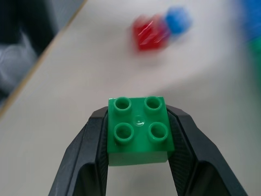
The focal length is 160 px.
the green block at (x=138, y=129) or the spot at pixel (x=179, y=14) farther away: spot at pixel (x=179, y=14)
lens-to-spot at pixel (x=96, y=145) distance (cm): 6.2
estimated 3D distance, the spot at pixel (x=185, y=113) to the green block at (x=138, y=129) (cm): 2.4
